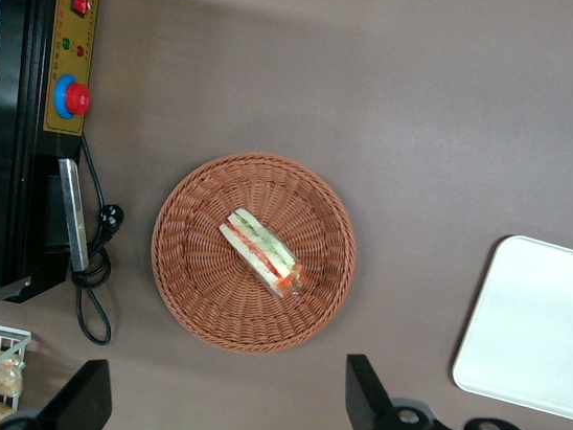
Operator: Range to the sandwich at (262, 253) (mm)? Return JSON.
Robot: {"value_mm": 572}
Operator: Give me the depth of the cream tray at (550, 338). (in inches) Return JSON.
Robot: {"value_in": 25}
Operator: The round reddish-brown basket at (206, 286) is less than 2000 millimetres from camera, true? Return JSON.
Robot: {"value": true}
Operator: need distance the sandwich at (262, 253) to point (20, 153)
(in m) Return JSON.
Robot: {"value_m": 0.33}
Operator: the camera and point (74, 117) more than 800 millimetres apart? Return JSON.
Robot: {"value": false}
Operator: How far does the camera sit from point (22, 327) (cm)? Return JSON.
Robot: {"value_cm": 65}
